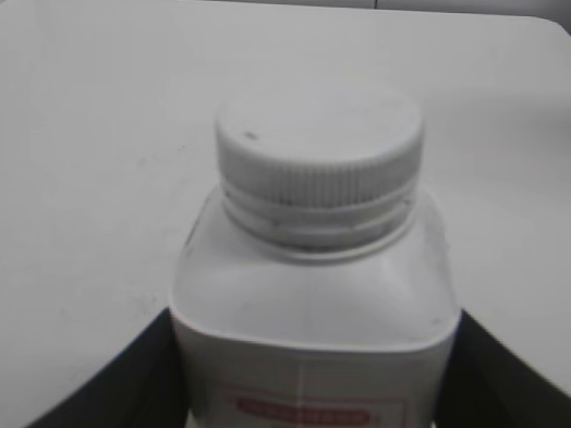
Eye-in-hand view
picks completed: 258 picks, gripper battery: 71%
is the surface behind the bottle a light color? Yes, it's light.
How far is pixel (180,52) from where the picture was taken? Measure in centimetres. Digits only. 47.2
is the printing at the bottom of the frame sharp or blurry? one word Blurry
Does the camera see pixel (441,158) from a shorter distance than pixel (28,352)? no
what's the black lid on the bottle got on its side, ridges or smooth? The lid is white, not black, and it has ridges on its side.
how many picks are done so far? 258 picks have been completed so far.
